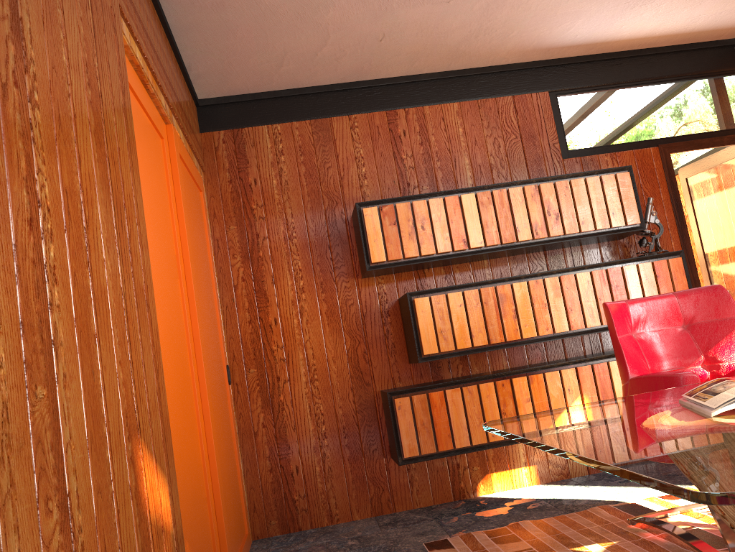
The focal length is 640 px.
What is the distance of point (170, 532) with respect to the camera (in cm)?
169

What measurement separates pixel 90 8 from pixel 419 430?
2.51m

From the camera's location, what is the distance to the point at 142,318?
173 centimetres

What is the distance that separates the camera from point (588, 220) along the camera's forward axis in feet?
12.0

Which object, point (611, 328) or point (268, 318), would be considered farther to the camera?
point (268, 318)

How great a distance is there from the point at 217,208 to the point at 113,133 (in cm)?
206

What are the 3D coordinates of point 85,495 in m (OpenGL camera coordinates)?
(-0.50, -0.39, -1.13)

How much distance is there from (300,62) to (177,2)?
34.8 inches

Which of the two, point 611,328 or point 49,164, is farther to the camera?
point 611,328

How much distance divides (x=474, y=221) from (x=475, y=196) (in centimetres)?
16

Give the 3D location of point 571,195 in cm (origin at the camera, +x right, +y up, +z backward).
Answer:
(119, 47, -369)

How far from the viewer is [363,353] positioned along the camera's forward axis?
3739mm

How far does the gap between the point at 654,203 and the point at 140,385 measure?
3.50 meters

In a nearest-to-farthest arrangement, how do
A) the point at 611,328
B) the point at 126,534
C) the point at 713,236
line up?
the point at 126,534 < the point at 611,328 < the point at 713,236

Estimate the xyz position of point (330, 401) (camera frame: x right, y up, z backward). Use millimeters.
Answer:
(-214, -724, -3679)

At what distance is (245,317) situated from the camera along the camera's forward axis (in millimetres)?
3702

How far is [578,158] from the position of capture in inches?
159

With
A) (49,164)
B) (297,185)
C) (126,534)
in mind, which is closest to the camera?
(49,164)

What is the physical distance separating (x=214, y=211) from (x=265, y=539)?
1.88 meters

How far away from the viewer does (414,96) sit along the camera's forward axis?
3.99 metres

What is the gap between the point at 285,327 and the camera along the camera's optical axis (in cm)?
372

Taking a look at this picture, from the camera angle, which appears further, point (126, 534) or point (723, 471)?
point (126, 534)

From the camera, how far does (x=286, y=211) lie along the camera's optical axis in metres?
3.81
